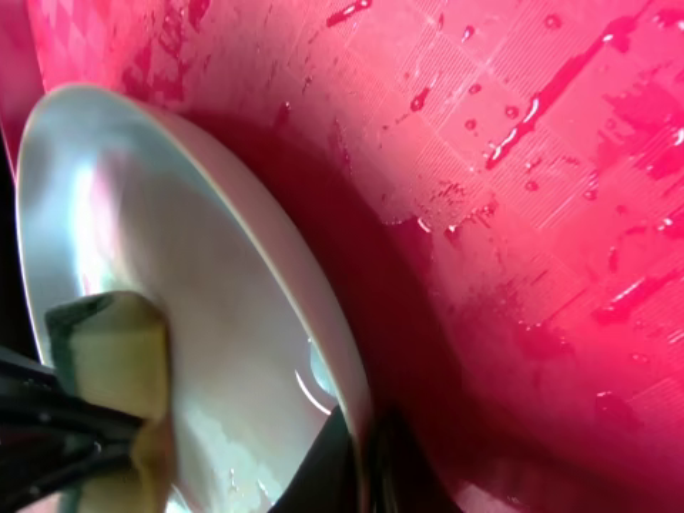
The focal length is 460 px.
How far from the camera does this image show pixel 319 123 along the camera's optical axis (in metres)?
0.10

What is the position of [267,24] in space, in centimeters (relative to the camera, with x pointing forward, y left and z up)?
(10.1, 1.6, 5.1)

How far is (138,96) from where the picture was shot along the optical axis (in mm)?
145

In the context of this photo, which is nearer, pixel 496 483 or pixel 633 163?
pixel 633 163

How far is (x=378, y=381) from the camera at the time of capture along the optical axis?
0.10 m

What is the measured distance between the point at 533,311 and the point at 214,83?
9.4 centimetres

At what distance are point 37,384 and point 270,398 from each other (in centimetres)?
8.4

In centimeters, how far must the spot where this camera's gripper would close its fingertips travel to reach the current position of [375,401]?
0.9

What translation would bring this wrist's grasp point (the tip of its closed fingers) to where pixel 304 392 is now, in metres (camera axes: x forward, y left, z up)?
(0.019, 0.014, 0.001)

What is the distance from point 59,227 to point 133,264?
0.04 m

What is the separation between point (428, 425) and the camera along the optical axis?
0.09 m

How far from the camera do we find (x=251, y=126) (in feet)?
0.37

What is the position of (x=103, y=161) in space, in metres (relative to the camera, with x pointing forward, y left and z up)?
(0.154, 0.078, 0.031)

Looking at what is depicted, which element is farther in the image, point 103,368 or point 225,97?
point 103,368

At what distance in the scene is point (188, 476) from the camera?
0.551 feet

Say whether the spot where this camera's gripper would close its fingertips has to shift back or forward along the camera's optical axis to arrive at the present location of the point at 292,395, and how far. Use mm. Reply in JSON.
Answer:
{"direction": "forward", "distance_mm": 23}

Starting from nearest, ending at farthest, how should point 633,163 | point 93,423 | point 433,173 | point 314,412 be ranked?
1. point 633,163
2. point 433,173
3. point 314,412
4. point 93,423

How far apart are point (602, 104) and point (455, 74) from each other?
0.02 metres

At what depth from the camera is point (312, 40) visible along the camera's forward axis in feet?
0.31

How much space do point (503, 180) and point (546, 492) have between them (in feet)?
0.18

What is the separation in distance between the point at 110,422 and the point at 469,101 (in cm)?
14.9

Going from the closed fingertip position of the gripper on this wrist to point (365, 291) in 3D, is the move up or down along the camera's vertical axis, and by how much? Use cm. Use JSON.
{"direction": "up", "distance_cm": 2.7}

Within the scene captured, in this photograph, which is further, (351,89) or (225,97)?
(225,97)

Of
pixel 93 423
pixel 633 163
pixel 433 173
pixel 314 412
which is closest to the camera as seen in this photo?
pixel 633 163

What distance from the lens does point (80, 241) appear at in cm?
18.2

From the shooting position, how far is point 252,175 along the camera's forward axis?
0.11 m

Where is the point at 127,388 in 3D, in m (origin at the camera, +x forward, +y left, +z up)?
(0.158, 0.071, -0.044)
